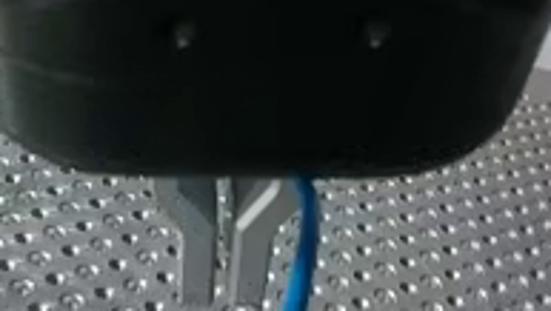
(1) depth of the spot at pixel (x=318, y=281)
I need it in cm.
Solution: 37 centimeters
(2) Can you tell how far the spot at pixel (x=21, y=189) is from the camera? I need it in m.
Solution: 0.37 meters
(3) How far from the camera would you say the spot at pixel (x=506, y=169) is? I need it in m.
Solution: 0.51 meters
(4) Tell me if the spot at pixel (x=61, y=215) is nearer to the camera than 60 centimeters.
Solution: Yes
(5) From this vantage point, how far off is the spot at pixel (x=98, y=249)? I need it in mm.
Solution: 350 millimeters
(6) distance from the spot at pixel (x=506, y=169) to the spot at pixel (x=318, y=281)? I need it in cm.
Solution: 18 centimeters
